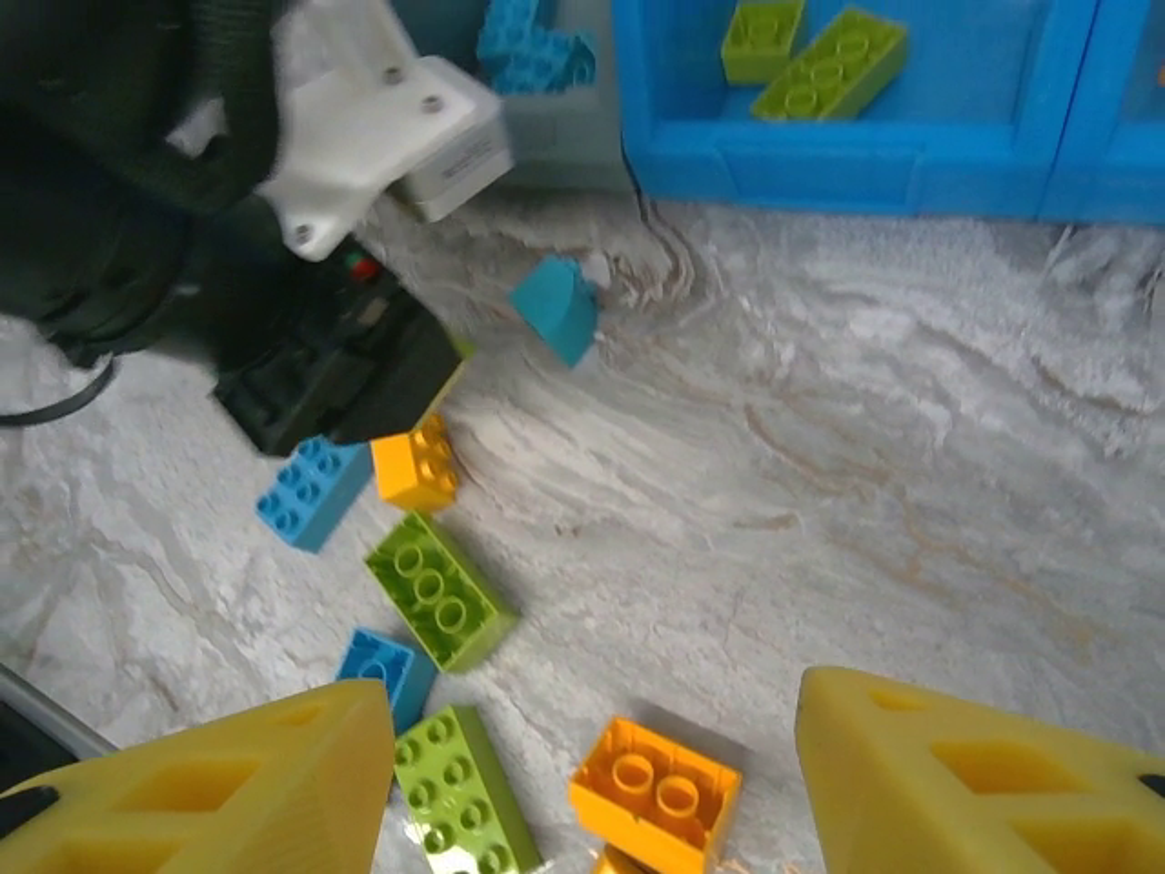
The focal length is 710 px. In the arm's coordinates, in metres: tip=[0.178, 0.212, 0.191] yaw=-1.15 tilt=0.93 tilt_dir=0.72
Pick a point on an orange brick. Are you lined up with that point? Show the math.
Orange brick: at (654, 787)
Spot straight below the gripper: (780, 739)
Gap right in the image ≈ -0.039 m
Gap up in the image ≈ -0.014 m
Image right, in the arm's axes = (cos(yaw), sin(yaw)) = (cos(-1.15), sin(-1.15)) = (0.408, -0.913)
Image up, in the arm's axes = (-sin(yaw), cos(yaw)) = (0.913, 0.408)
Move = gap right · image right + gap up · image up = -0.039 · (0.408, -0.913) + (-0.014) · (0.913, 0.408) = (-0.029, 0.030) m
Goal = tip + move = (0.178, 0.212) + (-0.029, 0.030) = (0.149, 0.242) m
Distance to move = √((-0.029)² + 0.030²) = 0.042 m
Lined up (within 0.02 m)? 0.042 ≥ 0.02, so no
